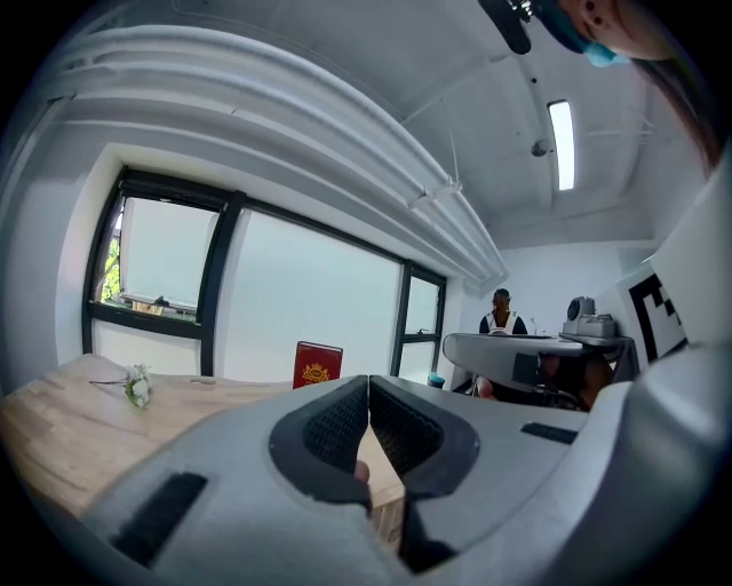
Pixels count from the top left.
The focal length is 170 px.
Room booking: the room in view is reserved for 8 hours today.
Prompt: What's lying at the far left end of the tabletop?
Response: It's a sprig of white flowers with a green stem.

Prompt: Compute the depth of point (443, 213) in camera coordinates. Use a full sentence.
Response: Point (443, 213) lies at roughly 1.25 meters from the camera.

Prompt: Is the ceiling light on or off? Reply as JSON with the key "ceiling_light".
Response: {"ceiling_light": "on"}

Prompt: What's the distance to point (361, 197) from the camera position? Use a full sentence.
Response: Point (361, 197) appears at a camera distance of 1.14 meters.

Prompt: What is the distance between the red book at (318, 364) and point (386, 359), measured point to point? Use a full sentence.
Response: The vector from the red book at (318, 364) to point (386, 359) has a length of 1.34 meters.

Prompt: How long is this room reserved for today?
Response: 8 hours

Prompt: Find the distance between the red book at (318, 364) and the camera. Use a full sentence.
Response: Along the camera's viewing axis, the red book at (318, 364) is 0.58 meters out.

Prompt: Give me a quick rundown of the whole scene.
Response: A fisheye view from a gripper looks across a wooden table in a white room with dark-framed windows along one side and large pipes overhead. A few items sit on the table, and someone is at another workstation in the background. Part of another person's head is visible at the top right.

